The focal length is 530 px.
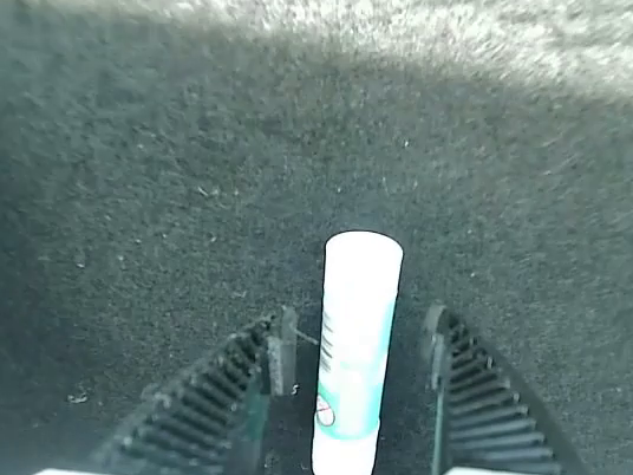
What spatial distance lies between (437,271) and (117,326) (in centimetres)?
10.3

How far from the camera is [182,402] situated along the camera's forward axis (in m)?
0.104

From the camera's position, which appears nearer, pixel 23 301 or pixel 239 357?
pixel 239 357

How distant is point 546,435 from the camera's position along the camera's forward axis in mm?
89

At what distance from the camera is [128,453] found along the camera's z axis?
9.1 centimetres

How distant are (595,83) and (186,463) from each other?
0.423 ft

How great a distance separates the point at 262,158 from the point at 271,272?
0.114 feet

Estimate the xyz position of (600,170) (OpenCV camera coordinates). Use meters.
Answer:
(0.076, -0.018, 0.145)

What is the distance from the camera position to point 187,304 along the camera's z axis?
0.168 meters

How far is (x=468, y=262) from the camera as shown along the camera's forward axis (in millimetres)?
158

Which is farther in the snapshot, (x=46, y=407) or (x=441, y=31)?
(x=46, y=407)

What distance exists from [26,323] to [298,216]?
97mm

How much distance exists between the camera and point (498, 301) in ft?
0.532

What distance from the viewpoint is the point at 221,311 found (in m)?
0.169

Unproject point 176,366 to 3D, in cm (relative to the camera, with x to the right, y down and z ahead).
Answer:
(-4.6, 4.3, 17.8)

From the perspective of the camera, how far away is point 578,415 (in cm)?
17.7

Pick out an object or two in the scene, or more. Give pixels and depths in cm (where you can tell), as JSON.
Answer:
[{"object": "dark tabletop", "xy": [122, 144], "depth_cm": 15.0}, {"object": "white-and-teal tube", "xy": [357, 358]}]
